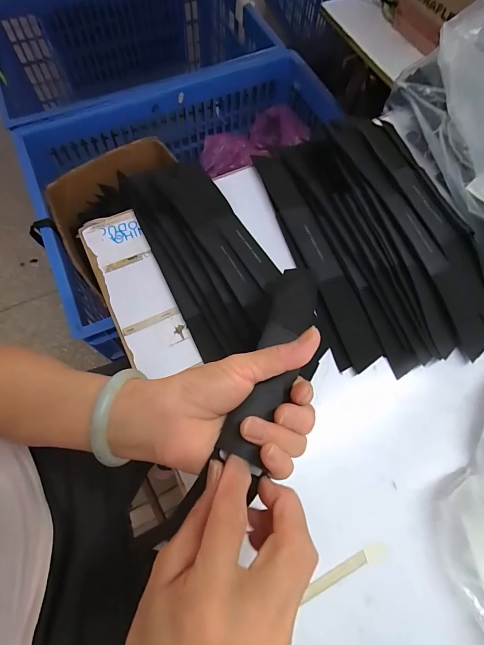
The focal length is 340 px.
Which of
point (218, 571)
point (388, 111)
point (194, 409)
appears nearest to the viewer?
point (218, 571)

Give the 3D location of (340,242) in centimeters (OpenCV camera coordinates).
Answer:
(11.5, -9.5, 41.7)

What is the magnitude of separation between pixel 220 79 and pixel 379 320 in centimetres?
91.8

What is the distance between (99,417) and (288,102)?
1.132 m

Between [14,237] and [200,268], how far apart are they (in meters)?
1.220

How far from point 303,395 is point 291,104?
1.099 metres

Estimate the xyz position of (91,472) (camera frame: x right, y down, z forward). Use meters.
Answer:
(-0.187, 0.185, 0.407)

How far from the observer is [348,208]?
1.366 ft

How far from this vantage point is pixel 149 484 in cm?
41.9

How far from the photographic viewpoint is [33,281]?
3.984ft

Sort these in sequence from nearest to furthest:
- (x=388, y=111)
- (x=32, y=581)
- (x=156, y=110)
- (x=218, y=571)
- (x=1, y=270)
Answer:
1. (x=218, y=571)
2. (x=32, y=581)
3. (x=388, y=111)
4. (x=156, y=110)
5. (x=1, y=270)

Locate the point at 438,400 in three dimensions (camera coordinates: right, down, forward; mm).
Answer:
(203, 82, 369)

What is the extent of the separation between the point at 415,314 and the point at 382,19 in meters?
0.775

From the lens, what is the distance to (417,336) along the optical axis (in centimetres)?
38.1

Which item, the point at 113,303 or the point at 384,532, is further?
the point at 113,303

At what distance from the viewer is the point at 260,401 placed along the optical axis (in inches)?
9.20

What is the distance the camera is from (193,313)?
15.00 inches

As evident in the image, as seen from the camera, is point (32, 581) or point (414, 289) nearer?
point (32, 581)

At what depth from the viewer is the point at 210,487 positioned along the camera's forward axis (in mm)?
198

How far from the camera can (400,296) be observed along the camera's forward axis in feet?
1.277

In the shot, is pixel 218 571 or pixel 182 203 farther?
pixel 182 203

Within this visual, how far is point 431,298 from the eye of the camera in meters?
0.388

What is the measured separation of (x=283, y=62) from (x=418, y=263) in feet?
2.765
